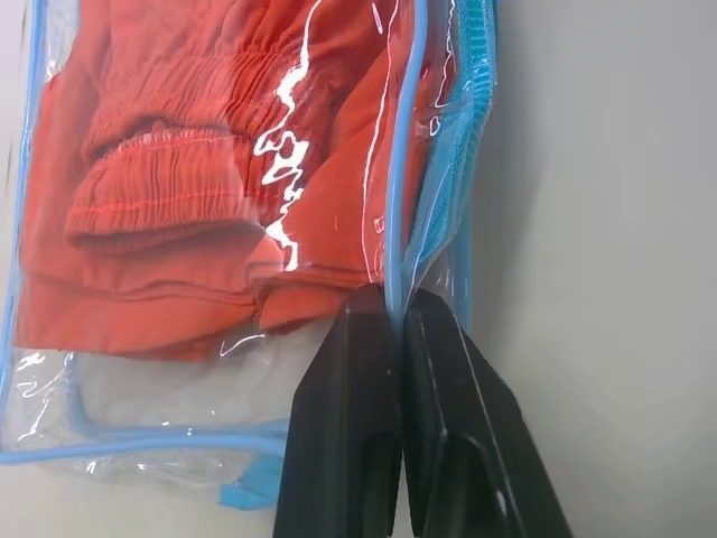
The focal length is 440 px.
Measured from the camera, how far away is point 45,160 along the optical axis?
172mm

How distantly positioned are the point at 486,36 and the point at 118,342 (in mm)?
142

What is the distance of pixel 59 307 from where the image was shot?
160 millimetres

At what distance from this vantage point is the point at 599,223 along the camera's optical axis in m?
0.119

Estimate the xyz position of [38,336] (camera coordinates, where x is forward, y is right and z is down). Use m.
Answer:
(0.165, -0.121, 0.025)

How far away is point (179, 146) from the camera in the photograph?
13.3cm

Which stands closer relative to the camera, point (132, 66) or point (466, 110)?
point (466, 110)

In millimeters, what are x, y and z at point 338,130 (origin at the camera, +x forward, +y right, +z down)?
(115, -5, -36)

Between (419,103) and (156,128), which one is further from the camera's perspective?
(156,128)

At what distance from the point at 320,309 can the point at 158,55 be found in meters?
0.105

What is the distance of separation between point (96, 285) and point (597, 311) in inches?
6.19

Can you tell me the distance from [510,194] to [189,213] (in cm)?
9.4

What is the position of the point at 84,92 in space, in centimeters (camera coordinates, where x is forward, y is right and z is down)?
(16.1, -10.1, -6.6)

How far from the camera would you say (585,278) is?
0.118 metres

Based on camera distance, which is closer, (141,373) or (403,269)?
(403,269)

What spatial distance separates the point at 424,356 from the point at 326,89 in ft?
0.264

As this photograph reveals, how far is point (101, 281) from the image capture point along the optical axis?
5.89 inches

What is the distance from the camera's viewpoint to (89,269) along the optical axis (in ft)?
0.497

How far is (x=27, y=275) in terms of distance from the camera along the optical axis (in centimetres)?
16.9

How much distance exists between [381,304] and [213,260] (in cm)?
6.8

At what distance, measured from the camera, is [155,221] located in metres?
0.133
